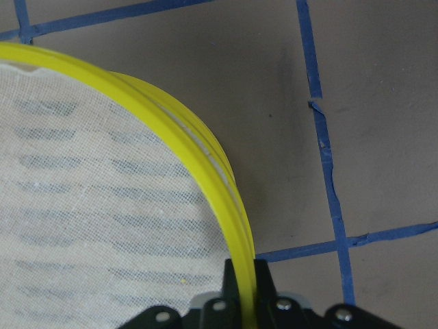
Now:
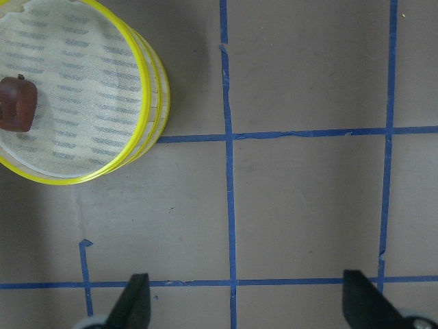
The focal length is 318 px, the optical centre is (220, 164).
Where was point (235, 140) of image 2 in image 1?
[353, 247]
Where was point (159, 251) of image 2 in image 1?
out of view
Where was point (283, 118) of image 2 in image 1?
[427, 200]
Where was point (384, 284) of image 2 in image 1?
out of view
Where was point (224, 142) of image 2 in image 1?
[335, 253]
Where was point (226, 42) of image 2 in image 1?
[319, 96]
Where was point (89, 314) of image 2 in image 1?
out of view
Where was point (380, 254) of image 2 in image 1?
out of view
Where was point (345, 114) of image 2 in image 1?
out of view
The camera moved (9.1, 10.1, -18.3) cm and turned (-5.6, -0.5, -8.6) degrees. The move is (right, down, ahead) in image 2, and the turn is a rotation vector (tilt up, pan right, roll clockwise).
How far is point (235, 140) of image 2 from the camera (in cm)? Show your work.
Same point in image 1: (353, 247)
Lens distortion: small
Corrected for the turn = (353, 247) rotated by (5.6, 0.5, 8.6) degrees = (342, 233)
Disparity in x = 342 - 235 = 107 px
Pixels from centre = 342 - 220 = 122 px
Depth = (focal length * move right - pixels from centre * move ahead) / disparity = (318 * 9.1 - 122 * (-18.3)) / 107 = (2893.8 - (-2232.6)) / 107 = 5126.4 / 107 = 47.9 cm
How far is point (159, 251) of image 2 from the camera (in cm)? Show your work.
Same point in image 1: out of view, so can't triangulate
Estimated depth ≈ 51.7 cm
